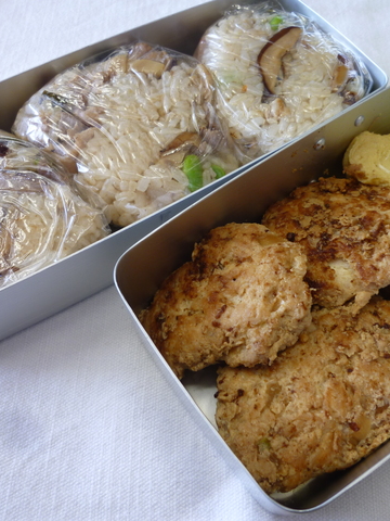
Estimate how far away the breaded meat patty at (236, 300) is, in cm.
18.6
